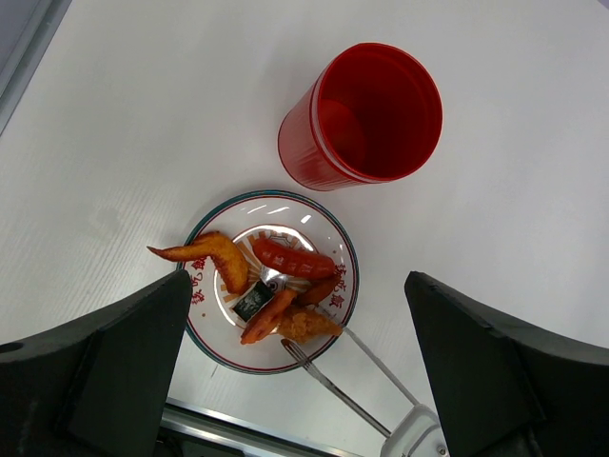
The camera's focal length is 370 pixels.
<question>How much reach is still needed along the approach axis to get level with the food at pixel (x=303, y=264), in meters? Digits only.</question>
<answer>0.151</answer>
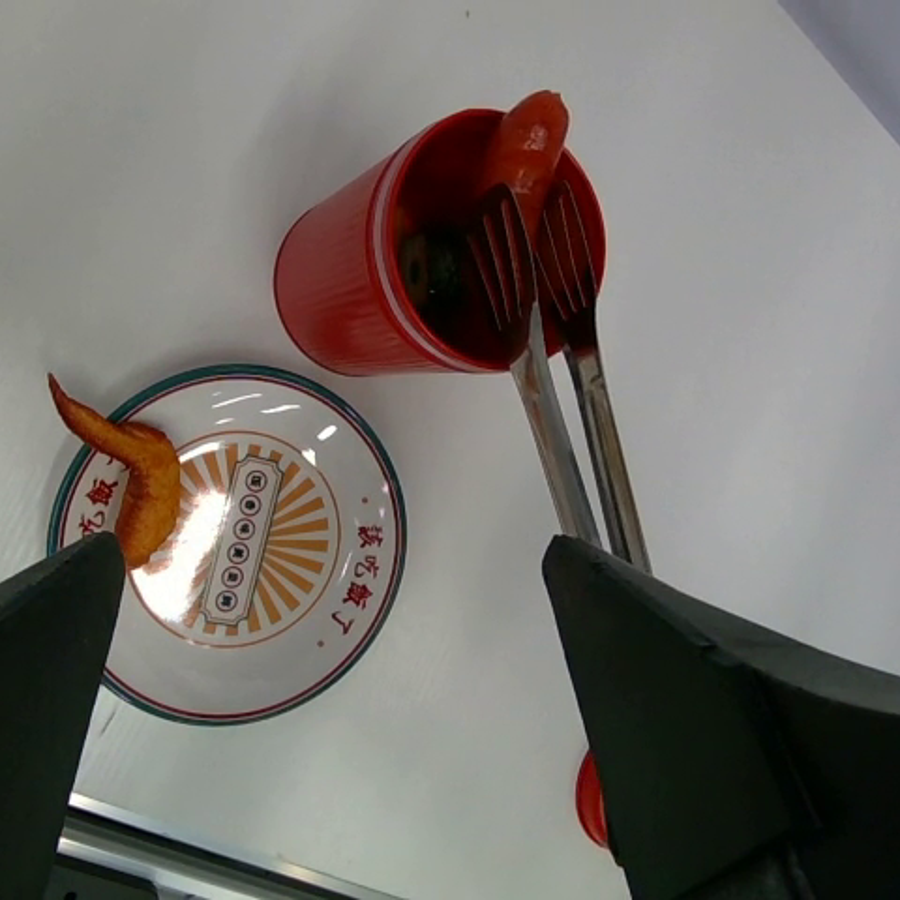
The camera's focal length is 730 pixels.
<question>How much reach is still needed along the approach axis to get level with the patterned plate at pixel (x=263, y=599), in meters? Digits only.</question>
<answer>0.131</answer>
